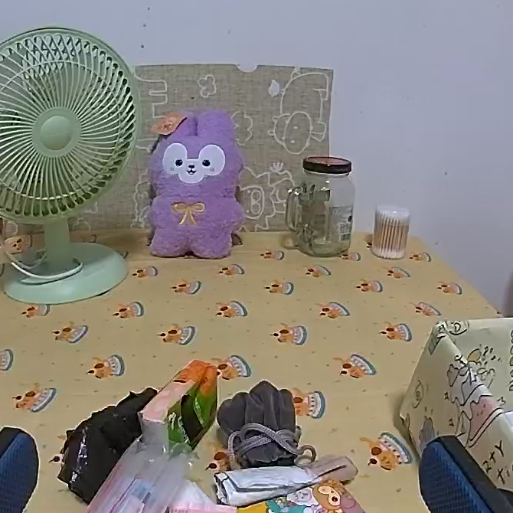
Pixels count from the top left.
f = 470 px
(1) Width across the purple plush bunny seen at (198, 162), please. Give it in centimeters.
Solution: 12.6 centimeters
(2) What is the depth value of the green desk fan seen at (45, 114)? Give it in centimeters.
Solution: 42.3 centimeters
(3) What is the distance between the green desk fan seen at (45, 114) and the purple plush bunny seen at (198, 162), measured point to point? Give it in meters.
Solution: 0.274 meters
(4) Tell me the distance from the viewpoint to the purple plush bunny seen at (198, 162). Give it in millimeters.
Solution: 657 millimeters
